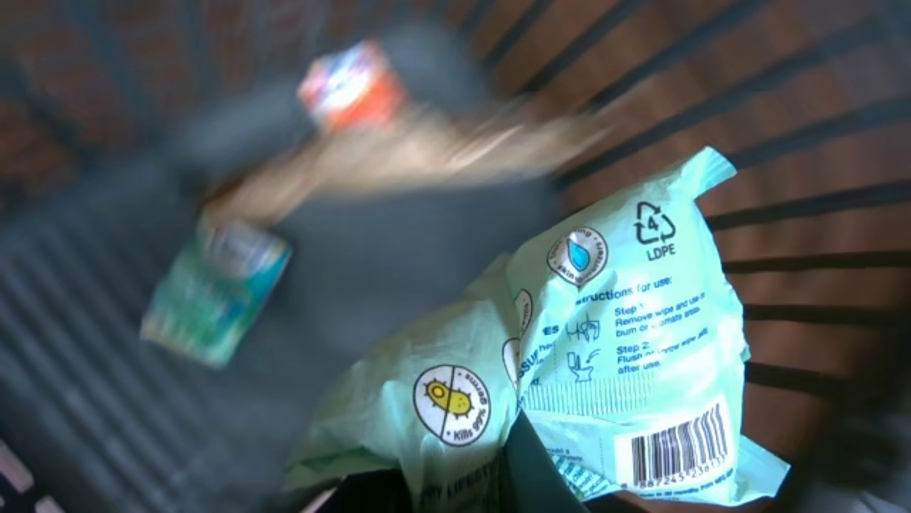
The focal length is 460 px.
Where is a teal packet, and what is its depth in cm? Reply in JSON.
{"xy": [217, 285], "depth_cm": 29.0}
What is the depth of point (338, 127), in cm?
33.3
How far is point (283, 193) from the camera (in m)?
0.306
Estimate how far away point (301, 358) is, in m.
0.309
